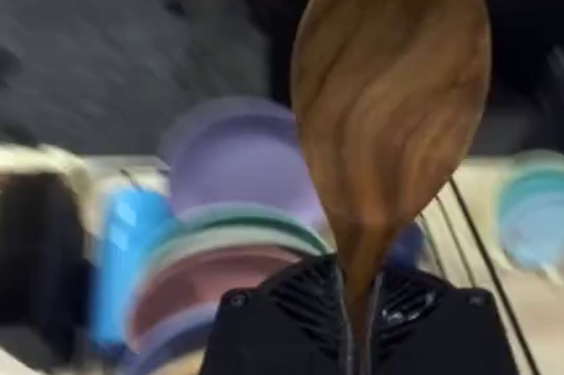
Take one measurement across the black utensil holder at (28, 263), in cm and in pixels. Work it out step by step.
True span ≈ 15.6 cm
Edges: (15, 358), (60, 177)
Span in pixels = √((60 − 15)² + (358 − 177)²) = 187 px
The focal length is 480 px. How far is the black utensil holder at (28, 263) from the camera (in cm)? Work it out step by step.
Depth = focal length × true span ÷ span in pixels = 480 × 15.6 ÷ 187 = 40.0 cm
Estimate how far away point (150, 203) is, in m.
0.468
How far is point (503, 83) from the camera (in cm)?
156.3
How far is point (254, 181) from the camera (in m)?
0.510
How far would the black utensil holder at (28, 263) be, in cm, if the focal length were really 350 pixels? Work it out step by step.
Depth = focal length × true span ÷ span in pixels = 350 × 15.6 ÷ 187 = 29.2 cm
